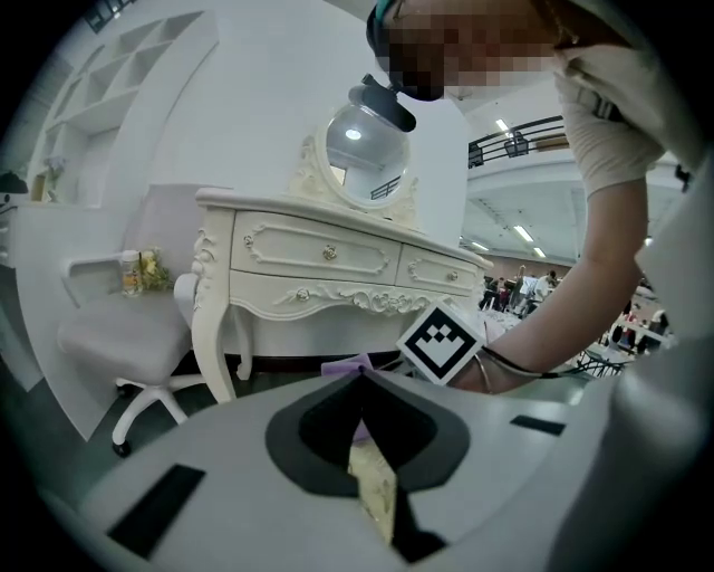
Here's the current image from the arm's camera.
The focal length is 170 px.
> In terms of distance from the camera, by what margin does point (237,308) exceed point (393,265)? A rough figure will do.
by 153 mm
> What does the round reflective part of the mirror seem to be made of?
Silvered glass
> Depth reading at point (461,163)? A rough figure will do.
Close to 950 mm.
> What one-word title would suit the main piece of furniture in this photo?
Vanity
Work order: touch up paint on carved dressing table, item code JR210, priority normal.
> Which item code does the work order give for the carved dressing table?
The work order gives the item code JR210.
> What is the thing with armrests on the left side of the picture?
It is a pale office chair on a white wheeled base.
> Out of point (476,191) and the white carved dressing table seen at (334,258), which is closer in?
Looks like the white carved dressing table seen at (334,258).
